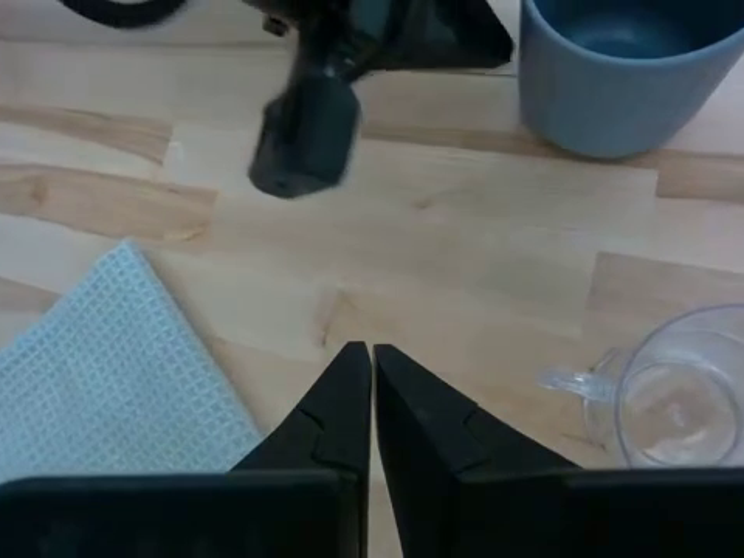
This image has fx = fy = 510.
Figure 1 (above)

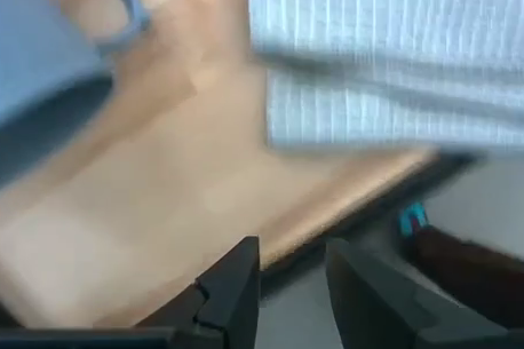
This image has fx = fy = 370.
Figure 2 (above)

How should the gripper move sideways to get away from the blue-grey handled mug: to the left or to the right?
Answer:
right
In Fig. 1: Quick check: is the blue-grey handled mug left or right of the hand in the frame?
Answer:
right
